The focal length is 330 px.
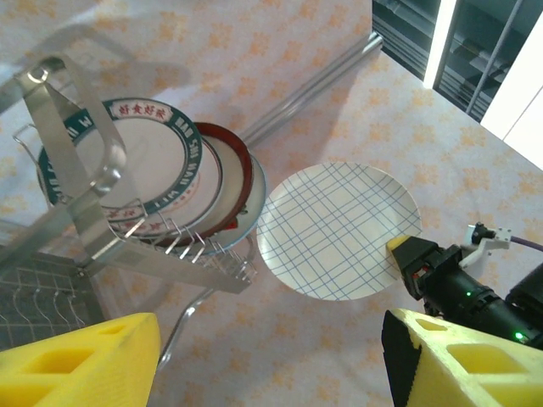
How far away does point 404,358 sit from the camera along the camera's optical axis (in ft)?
0.258

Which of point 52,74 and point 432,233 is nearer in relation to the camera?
point 52,74

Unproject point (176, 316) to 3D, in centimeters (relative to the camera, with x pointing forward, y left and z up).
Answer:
(77.2, 21.2, -26.1)

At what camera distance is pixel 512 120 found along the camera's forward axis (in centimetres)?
223.3

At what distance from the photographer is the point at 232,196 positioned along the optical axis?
456 millimetres

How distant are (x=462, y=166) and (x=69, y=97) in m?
0.706

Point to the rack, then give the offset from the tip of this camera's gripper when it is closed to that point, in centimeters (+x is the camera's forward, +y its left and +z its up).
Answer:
(170, 254), offset (26.3, 10.5, -1.9)

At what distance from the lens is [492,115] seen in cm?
235.9

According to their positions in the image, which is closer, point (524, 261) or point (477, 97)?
point (524, 261)

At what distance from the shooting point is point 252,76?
71.2cm

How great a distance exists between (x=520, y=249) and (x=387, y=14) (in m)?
2.851

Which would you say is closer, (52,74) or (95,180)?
(95,180)

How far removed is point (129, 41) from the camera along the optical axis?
1.682ft

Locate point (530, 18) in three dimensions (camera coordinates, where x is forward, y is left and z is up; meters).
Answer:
(2.201, -1.745, 1.234)

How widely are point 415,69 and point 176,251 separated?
11.539 feet

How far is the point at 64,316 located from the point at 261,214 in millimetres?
424

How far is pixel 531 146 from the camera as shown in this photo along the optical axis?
87.77 inches

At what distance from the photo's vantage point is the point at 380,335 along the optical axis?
25.36 inches
